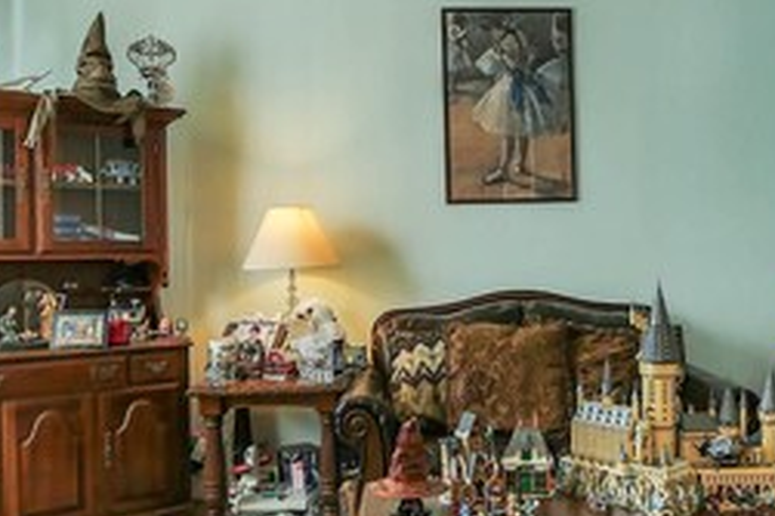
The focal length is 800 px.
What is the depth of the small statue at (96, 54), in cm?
324.6
